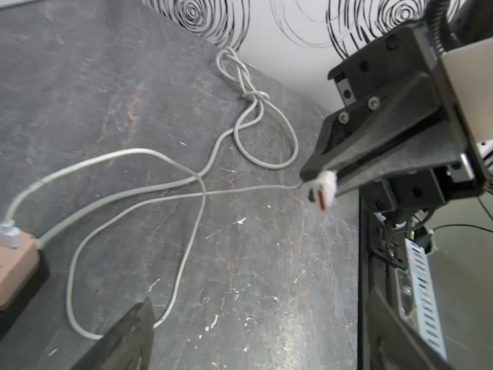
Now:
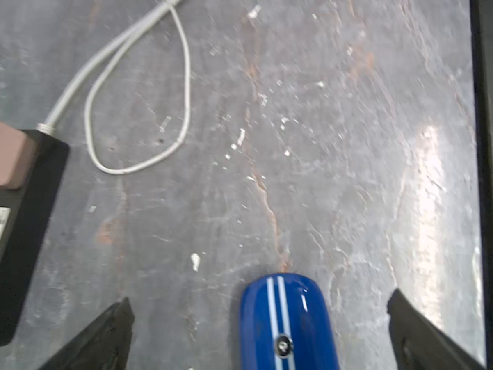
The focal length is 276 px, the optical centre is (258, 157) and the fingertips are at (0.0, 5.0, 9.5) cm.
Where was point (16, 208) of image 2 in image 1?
out of view
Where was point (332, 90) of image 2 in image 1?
[282, 306]
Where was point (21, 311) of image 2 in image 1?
out of view
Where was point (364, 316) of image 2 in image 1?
out of view
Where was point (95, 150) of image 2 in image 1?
[74, 284]
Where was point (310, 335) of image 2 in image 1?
out of view
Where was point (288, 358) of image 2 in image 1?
out of view
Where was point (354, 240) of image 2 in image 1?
out of view
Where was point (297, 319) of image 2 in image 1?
out of view
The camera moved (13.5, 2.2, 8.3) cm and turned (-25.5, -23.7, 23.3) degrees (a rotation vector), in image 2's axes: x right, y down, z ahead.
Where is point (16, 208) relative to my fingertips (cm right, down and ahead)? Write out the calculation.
Match in image 1: out of view, so can't triangulate
Depth by eye ≈ 21.8 cm
Right of the camera ≈ -19.2 cm
Down from the camera ≈ 3.7 cm
Offset = (right, down, depth) − fingertips = (-19.2, 3.7, 21.8) − (0.0, 5.0, 9.5) = (-19.2, -1.3, 12.3) cm
If I closed now, would that point be between the fingertips? no
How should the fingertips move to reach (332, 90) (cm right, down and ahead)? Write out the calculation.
Match in image 1: (282, 306)
Lens distortion: small
Without the rotation = (282, 306) rotated by (25.5, 23.7, -23.3) degrees = (434, 138)
Parallax in x = 434 − 332 = 102 px
Pixels from centre = 434 − 258 = 176 px
Depth = (focal length × move right − pixels from centre × move ahead) ÷ parallax = (276 × 13.5 − 176 × 8.3) ÷ 102 = (3726 − 1460.8) ÷ 102 = 2265.2 ÷ 102 = 22.2 cm
Right of the camera ≈ 6.0 cm
Down from the camera ≈ -5.1 cm
Offset = (right, down, depth) − fingertips = (6.0, -5.1, 22.2) − (0.0, 5.0, 9.5) = (6.0, -10.1, 12.7) cm
If I closed now, would that point be between the fingertips? no
